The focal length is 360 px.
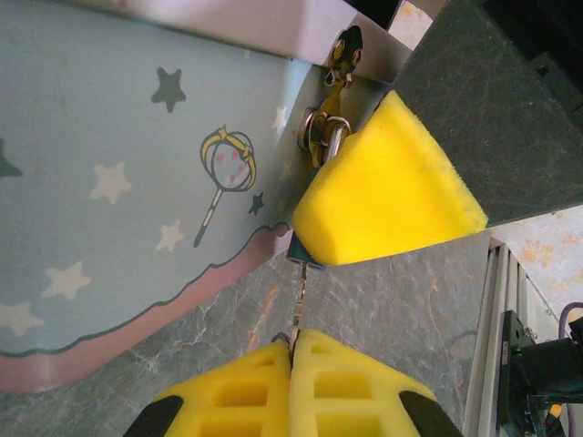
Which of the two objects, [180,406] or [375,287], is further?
[375,287]

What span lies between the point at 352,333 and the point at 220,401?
0.199 m

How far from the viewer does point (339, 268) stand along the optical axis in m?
0.279

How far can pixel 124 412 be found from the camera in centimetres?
13.9

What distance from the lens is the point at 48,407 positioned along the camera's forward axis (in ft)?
0.410

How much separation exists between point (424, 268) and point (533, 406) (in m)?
0.178

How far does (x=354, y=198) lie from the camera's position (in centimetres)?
7.9

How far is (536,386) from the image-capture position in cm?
38.0

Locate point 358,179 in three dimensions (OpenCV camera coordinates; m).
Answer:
(0.016, -0.009, 0.078)

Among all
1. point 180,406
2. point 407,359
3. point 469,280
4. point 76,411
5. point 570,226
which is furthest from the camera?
point 570,226

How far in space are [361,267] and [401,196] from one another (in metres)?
0.232

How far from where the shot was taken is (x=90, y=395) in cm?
13.4

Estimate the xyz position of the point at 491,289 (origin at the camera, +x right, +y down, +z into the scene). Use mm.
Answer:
(296, 102, 515)

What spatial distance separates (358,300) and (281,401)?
223 millimetres

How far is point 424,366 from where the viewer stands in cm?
29.7

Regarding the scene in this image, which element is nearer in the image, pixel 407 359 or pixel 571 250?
pixel 407 359

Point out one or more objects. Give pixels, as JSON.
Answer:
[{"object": "key", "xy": [301, 299]}, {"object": "blue padlock", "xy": [304, 254]}, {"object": "pastel tin", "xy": [137, 173]}]

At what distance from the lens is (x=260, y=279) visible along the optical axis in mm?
219
